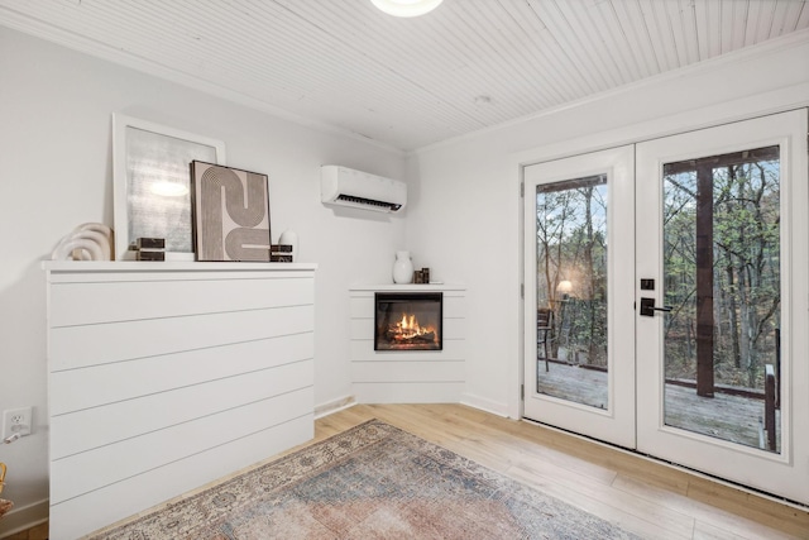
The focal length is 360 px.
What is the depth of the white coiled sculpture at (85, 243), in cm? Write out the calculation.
Edge pixels: (52, 249), (113, 250)
Real size ≈ 31.4 cm
Apparent size = √((113 − 52)² + (250 − 249)²) = 61 px
Depth = focal length × real size ÷ apparent size = 360 × 31.4 ÷ 61 = 185.3 cm
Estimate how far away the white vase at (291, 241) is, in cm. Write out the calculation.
Edge pixels: (292, 230), (292, 261)
Real size ≈ 23.0 cm
Apparent size = 261 − 230 = 31 px
Depth = focal length × real size ÷ apparent size = 360 × 23.0 ÷ 31 = 267.1 cm
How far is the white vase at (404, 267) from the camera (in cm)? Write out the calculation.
Edge pixels: (403, 250), (403, 284)
Real size ≈ 31.8 cm
Apparent size = 284 − 250 = 34 px
Depth = focal length × real size ÷ apparent size = 360 × 31.8 ÷ 34 = 336.7 cm
